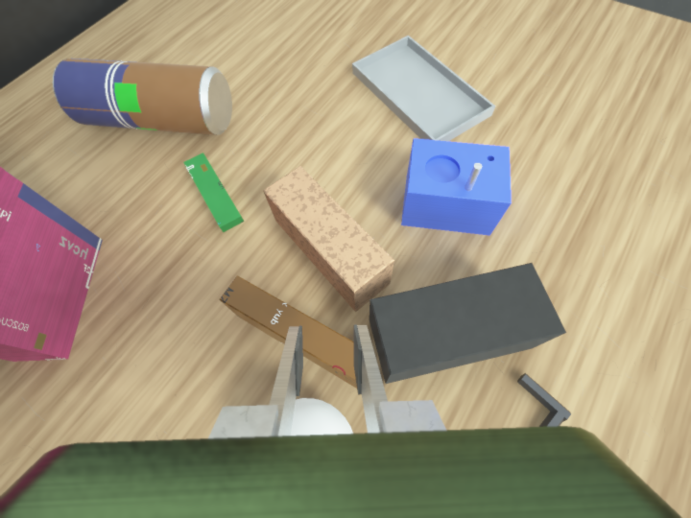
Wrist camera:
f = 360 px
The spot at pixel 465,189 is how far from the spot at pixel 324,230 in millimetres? Approx. 96 millimetres.
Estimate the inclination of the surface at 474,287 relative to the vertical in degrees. Approx. 90°.
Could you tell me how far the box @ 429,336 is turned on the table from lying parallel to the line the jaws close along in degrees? Approx. 11°.
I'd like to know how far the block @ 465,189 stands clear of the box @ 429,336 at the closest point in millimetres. Approx. 42 millimetres.
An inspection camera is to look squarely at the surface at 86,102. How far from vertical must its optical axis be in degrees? Approx. 62°.
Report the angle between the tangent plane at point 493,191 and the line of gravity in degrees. Approx. 90°.
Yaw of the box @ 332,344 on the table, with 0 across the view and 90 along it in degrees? Approx. 30°.
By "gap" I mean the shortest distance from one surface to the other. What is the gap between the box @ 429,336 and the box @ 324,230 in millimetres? Approx. 10 millimetres.
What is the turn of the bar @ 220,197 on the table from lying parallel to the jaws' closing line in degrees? Approx. 59°.
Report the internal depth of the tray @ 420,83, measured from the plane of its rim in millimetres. Approx. 9 millimetres.
